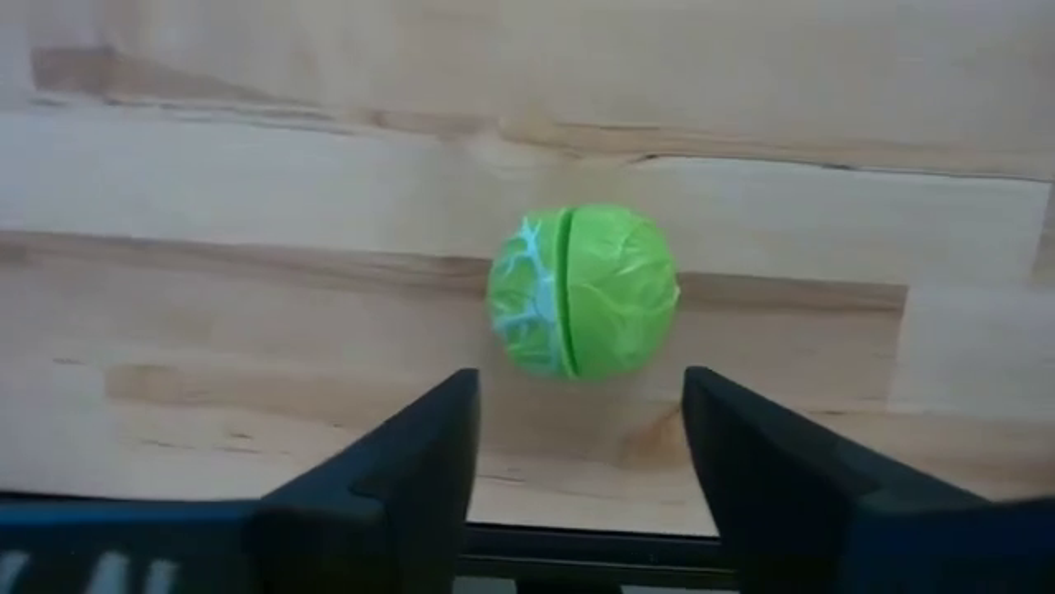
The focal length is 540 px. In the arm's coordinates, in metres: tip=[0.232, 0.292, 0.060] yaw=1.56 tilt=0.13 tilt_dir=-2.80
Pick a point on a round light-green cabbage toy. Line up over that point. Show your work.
Round light-green cabbage toy: at (581, 282)
Spot straight below the gripper: (585, 345)
Offset right in the image ≈ -0.001 m
Offset up in the image ≈ 0.016 m
Image right, in the arm's axes = (cos(yaw), sin(yaw)) = (cos(1.56), sin(1.56)) = (0.011, 1.000)
Image up, in the arm's axes = (-sin(yaw), cos(yaw)) = (-1.000, 0.011)
Move = offset right × image right + offset up × image up = -0.001 × (0.011, 1.000) + 0.016 × (-1.000, 0.011) = (-0.016, -0.001) m
New position = tip + move = (0.232, 0.292) + (-0.016, -0.001) = (0.216, 0.291) m
Length of the move = √((-0.016)² + (-0.001)²) = 0.016 m
Lined up to begin with (within 0.02 m)? 0.016 < 0.02, so yes
